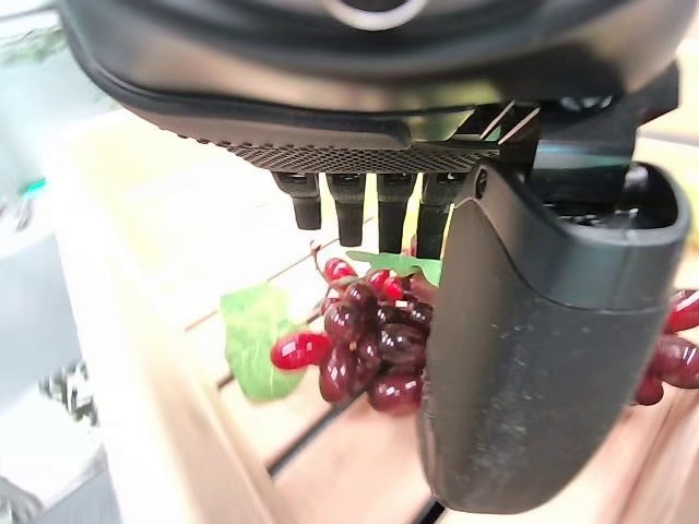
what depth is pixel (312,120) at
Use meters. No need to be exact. 0.06 m
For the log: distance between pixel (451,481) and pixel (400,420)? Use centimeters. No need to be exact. 8 cm
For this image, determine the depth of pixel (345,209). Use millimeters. 150 mm
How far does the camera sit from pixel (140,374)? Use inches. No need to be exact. 5 in
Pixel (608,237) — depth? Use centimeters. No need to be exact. 5 cm
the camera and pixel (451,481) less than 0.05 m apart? No
